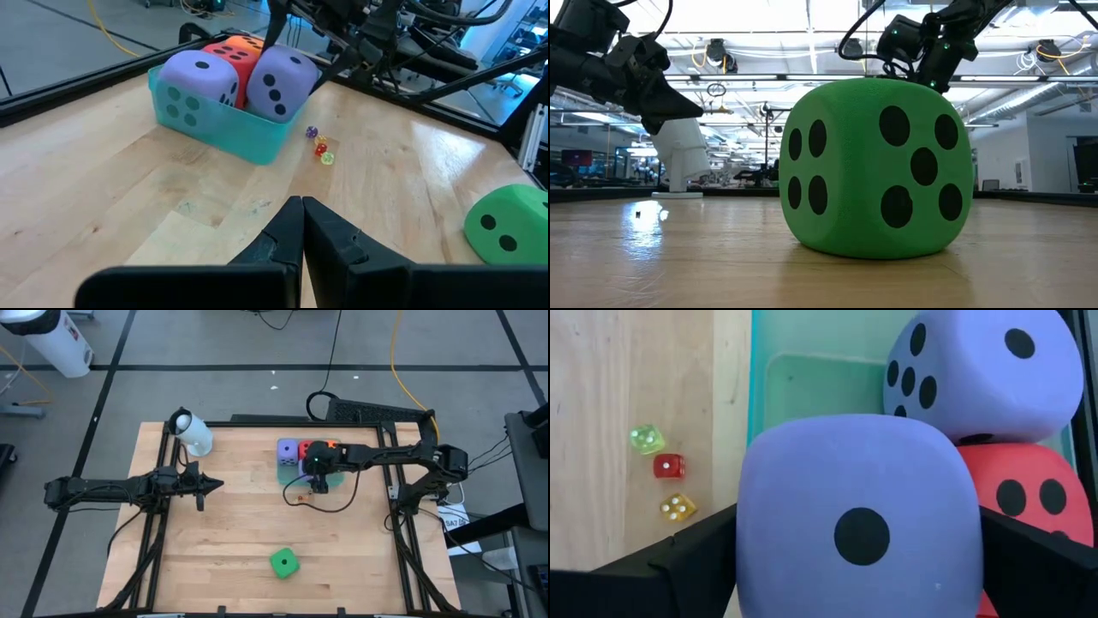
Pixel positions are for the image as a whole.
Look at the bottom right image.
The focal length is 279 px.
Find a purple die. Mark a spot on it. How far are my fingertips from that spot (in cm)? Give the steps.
Where the fingertips would meet: pixel (853, 513), depth ≈ 10.9 cm
Purple die: pixel (862, 523), depth ≈ 7.9 cm
Forward = object depth - fingertip depth = 7.9 - 10.9 = -3.0 cm
Right of the fingertips ≈ 0.0 cm
Down from the fingertips ≈ -0.2 cm
Total distance = √(forward² + right² + down²) = √((-3.0)² + 0.0² + (-0.2)²) = 3.0 cm
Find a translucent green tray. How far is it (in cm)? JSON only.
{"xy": [806, 387], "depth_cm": 19.5}
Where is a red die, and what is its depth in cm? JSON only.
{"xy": [1025, 498], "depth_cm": 12.4}
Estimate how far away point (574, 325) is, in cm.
16.2
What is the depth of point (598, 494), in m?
0.157
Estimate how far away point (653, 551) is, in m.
0.066
